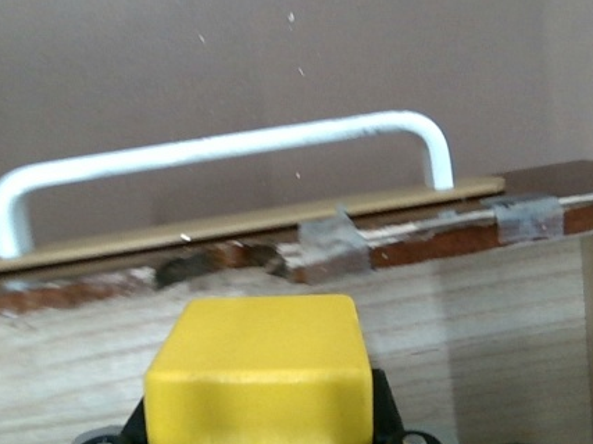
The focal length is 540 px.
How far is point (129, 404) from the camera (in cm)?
23.0
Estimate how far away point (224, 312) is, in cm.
14.7
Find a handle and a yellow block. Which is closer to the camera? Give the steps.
Handle: pixel (7, 211), depth ~ 18.6 cm
Yellow block: pixel (261, 405), depth ~ 11.6 cm
Comparison: 11.6 < 18.6
Closer to the camera: yellow block
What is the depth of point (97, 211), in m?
0.337
